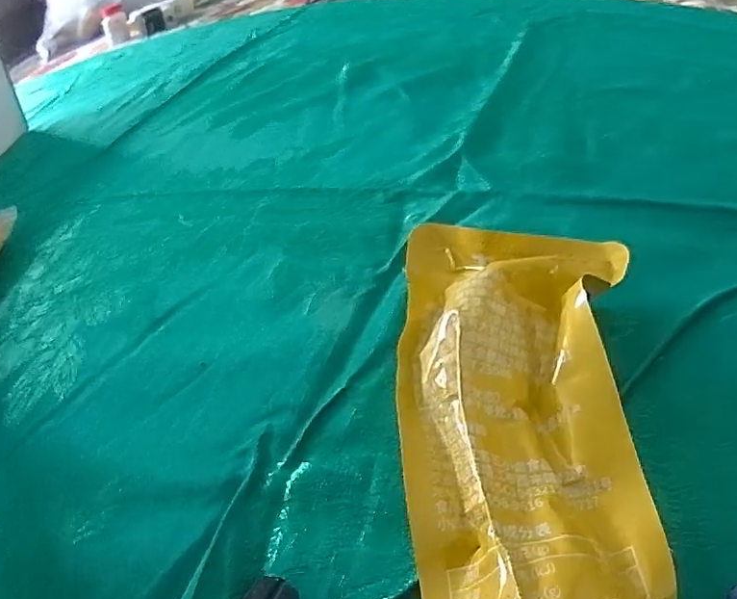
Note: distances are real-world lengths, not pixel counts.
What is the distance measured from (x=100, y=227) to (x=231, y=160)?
0.07 metres

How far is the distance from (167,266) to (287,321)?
71 millimetres

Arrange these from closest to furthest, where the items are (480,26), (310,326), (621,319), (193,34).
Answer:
(621,319), (310,326), (480,26), (193,34)

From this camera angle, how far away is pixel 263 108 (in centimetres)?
33.7

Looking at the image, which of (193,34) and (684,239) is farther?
(193,34)

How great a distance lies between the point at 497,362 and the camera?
125mm

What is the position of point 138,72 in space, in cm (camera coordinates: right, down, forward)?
(-22.6, -22.1, 51.0)

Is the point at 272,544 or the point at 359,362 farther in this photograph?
the point at 359,362

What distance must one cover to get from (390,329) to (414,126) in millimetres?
139

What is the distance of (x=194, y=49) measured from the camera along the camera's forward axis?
51.8cm

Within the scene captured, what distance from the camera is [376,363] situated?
16.1 centimetres

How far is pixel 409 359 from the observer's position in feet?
0.44

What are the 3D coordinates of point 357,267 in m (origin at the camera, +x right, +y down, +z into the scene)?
(-0.004, -0.011, 0.197)

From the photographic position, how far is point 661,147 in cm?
23.0

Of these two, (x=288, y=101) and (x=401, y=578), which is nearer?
(x=401, y=578)

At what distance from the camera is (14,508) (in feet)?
0.50

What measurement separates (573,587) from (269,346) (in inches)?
4.59

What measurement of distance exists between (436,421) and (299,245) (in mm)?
111

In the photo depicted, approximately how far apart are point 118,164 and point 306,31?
0.727ft

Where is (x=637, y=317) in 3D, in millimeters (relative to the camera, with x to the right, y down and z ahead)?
(75, 3, 156)

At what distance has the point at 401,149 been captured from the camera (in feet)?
0.84

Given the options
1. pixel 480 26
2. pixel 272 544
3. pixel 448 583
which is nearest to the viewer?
pixel 448 583

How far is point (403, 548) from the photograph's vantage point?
0.12 metres
